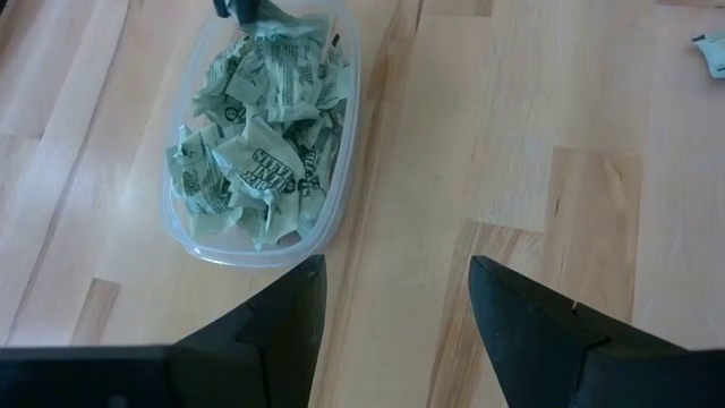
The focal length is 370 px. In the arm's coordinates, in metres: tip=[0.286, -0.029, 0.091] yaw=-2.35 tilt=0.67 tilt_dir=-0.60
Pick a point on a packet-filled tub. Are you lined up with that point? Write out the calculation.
Packet-filled tub: pixel (224, 248)
Going straight down, the gripper lands at: (409, 294)
Offset right in the picture ≈ -0.090 m
Offset up in the picture ≈ 0.021 m
Picture right, in the arm's axes = (cos(yaw), sin(yaw)) = (cos(-2.35), sin(-2.35)) = (-0.703, -0.711)
Picture up, in the arm's axes = (-sin(yaw), cos(yaw)) = (0.711, -0.703)
Move = offset right × picture right + offset up × picture up = -0.090 × (-0.703, -0.711) + 0.021 × (0.711, -0.703) = (0.078, 0.049) m
New position = tip + move = (0.286, -0.029) + (0.078, 0.049) = (0.364, 0.020) m
Distance to move = √(0.078² + 0.049²) = 0.092 m
Lined up (within 0.02 m)? 0.092 ≥ 0.02, so no
